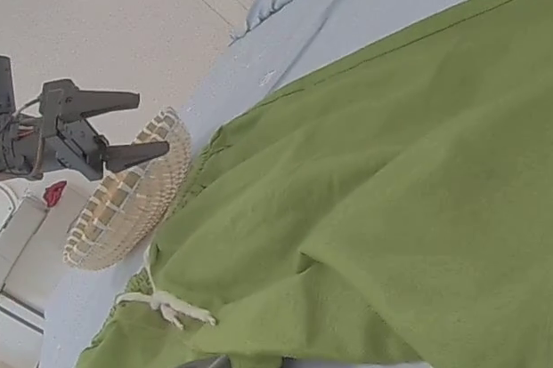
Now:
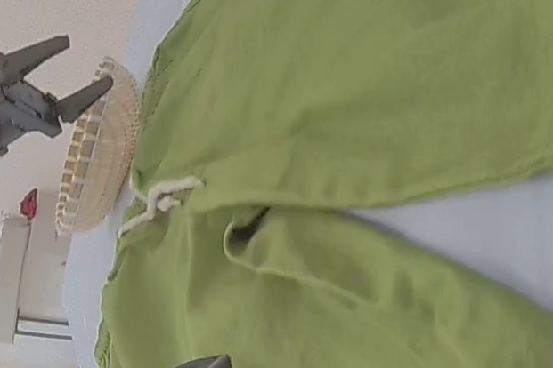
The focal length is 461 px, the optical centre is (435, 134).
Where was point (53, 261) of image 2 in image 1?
[56, 254]
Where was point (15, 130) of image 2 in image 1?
[56, 162]
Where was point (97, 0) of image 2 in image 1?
[187, 33]
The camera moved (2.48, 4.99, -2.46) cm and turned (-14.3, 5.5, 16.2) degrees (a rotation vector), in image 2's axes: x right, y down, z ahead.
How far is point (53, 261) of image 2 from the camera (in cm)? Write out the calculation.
In image 1: (56, 254)
Lens distortion: too large to triangulate
Depth ≈ 248.8 cm
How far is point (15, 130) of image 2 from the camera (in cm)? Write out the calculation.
In image 1: (56, 162)
Lens distortion: too large to triangulate
Depth ≈ 37.0 cm
